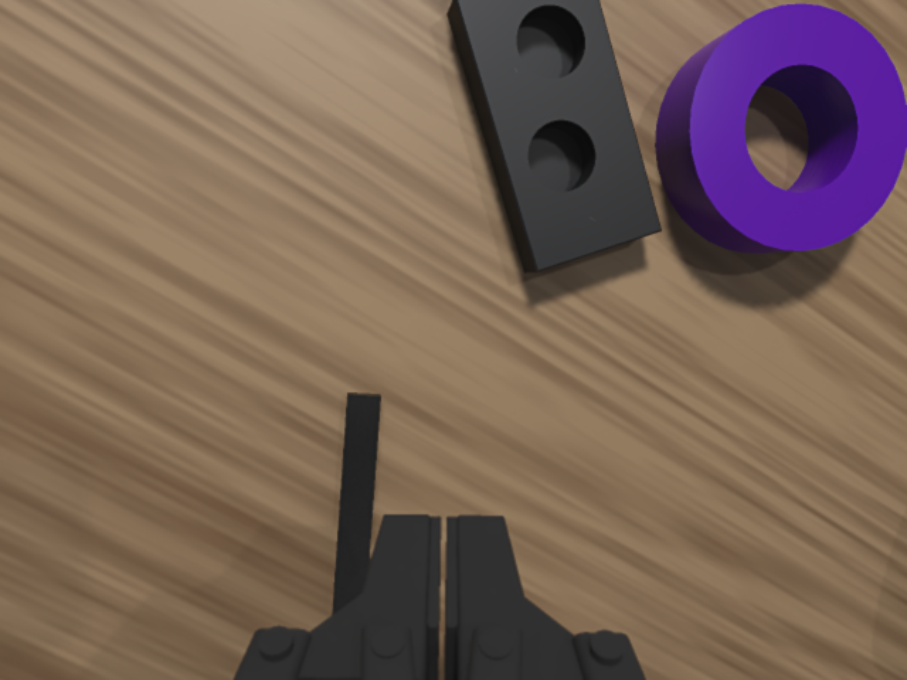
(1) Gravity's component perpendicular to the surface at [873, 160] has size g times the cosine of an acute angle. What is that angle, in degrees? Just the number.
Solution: 0
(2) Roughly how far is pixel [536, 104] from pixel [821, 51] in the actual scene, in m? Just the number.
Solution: 0.074
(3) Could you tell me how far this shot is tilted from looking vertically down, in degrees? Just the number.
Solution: 11
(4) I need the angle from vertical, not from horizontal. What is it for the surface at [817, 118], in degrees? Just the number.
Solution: 0
